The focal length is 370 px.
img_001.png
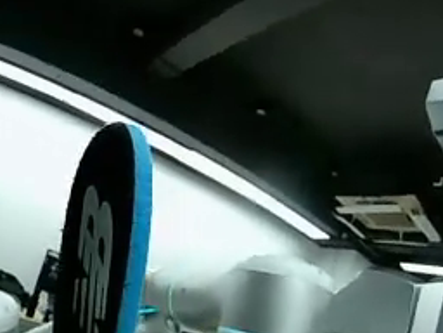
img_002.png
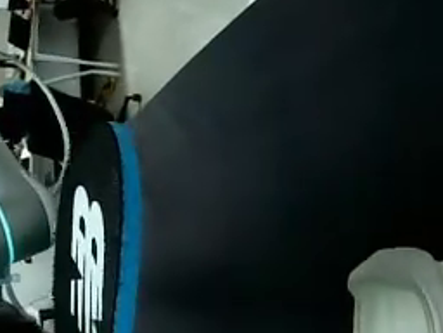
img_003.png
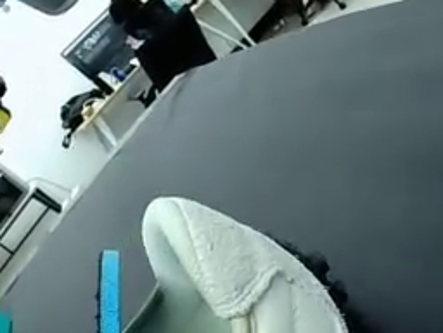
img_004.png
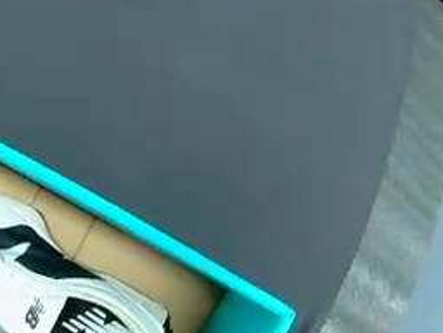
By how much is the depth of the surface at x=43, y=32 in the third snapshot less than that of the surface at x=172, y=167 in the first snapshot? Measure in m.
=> 0.97 m.
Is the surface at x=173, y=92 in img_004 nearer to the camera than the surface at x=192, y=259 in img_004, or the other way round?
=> The surface at x=192, y=259 in img_004.
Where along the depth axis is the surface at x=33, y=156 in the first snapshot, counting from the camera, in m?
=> Roughly 2.84 m.
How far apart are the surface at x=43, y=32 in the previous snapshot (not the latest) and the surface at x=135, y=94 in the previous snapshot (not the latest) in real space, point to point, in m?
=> Roughly 1.20 m.
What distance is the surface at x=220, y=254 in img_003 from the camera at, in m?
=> Roughly 0.09 m.
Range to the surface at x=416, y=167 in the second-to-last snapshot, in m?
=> Roughly 0.21 m.
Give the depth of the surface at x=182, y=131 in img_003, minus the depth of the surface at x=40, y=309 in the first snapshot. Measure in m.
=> -1.78 m.
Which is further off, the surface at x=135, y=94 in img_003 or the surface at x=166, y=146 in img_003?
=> The surface at x=135, y=94 in img_003.
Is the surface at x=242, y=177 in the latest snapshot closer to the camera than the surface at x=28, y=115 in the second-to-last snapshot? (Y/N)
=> Y.
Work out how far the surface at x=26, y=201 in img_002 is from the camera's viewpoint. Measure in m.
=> Roughly 0.40 m.
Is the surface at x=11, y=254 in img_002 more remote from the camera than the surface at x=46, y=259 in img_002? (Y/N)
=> N.
